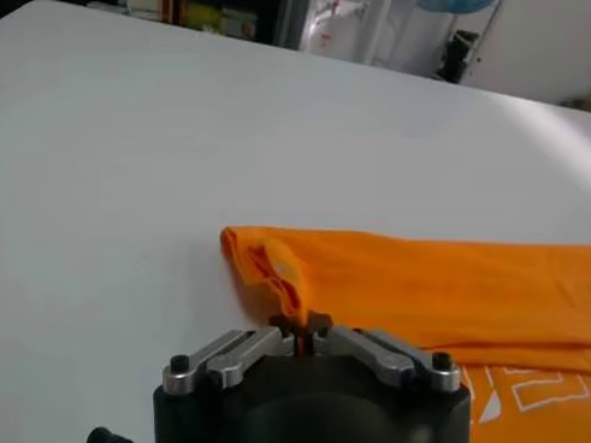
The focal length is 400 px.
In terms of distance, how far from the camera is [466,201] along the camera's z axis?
0.396 meters

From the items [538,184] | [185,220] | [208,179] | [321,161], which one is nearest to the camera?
[185,220]

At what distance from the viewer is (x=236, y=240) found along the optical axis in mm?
266

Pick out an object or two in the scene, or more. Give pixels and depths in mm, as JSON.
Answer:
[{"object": "T-shirt", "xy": [456, 289], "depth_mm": 295}]

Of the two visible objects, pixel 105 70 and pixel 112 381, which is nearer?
pixel 112 381

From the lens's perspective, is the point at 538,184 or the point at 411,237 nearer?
the point at 411,237

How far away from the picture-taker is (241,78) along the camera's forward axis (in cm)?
48.9

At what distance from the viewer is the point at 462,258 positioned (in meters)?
0.310

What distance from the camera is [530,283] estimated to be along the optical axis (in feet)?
1.001

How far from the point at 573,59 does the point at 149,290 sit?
8.019 feet

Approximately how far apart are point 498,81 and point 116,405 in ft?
7.549

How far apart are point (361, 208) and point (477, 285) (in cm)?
10.7

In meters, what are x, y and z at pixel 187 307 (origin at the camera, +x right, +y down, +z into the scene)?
(-0.063, 0.050, 0.227)

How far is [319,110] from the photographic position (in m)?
0.473

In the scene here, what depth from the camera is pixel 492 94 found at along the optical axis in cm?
67.7

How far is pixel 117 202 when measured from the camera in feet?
0.911

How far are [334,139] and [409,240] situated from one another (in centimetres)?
16.3

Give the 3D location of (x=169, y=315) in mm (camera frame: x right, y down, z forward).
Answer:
(-72, 53, 220)
